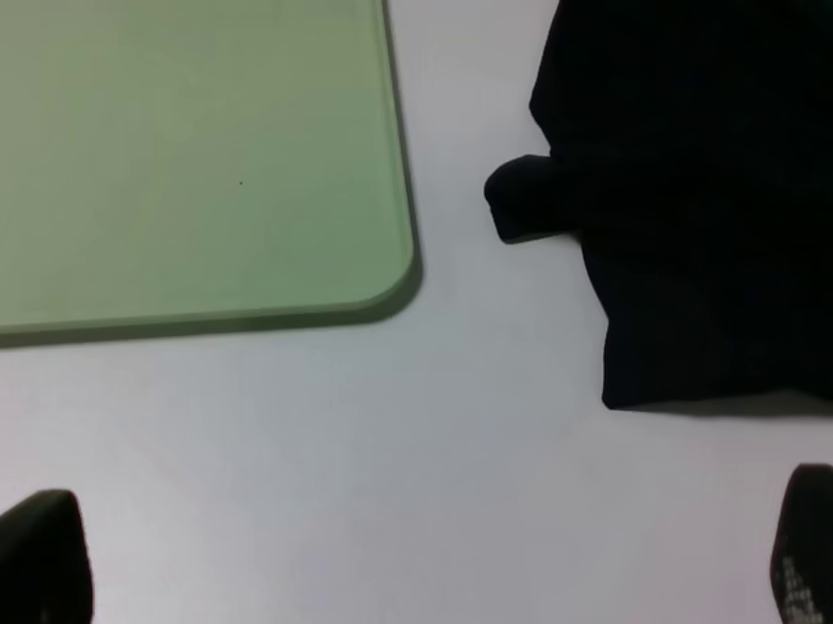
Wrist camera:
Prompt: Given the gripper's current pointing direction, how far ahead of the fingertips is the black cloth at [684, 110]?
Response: approximately 13.2 inches

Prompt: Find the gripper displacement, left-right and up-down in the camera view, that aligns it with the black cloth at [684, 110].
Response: right 5.6 inches, up 0.5 inches

